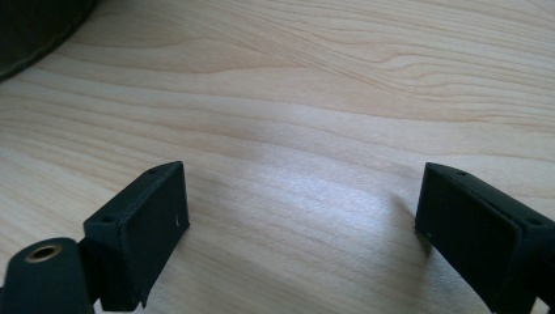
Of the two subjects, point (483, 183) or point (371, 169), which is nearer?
point (483, 183)

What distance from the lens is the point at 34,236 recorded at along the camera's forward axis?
0.098 meters

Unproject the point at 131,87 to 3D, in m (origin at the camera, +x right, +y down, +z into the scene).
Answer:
(-0.066, -0.032, 0.128)

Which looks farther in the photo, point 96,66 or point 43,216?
point 96,66

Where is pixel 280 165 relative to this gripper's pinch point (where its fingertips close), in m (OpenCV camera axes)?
(-0.007, -0.003, -0.001)

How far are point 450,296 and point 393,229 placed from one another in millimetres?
26

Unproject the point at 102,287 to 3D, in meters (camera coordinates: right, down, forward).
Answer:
(-0.037, 0.028, 0.060)

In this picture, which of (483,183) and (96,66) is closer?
(483,183)

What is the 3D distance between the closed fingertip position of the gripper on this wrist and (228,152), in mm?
29

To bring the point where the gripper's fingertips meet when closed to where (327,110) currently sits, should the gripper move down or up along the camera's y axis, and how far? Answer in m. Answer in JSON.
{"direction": "up", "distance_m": 0.027}

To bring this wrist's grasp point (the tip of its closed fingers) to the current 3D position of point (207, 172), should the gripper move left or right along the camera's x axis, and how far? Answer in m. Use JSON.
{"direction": "left", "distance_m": 0.036}

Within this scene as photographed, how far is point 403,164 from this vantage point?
112 millimetres

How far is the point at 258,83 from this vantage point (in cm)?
13.0

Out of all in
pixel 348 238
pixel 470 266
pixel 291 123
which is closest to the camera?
pixel 470 266

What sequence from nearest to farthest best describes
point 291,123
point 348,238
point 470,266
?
point 470,266 < point 348,238 < point 291,123

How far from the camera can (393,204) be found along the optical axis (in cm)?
10.4

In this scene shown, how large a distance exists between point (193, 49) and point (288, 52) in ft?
0.154

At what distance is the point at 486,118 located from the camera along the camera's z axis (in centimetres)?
12.3

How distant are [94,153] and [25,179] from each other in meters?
0.026

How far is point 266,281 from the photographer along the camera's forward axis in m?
0.092

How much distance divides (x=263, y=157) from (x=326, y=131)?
0.029 metres

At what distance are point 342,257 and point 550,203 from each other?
0.082 m

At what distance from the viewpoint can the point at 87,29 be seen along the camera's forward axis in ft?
0.479

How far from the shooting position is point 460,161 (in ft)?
0.371

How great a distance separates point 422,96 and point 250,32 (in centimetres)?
8.9

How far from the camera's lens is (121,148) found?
114 millimetres

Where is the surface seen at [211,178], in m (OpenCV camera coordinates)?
(-0.025, 0.008, 0.108)
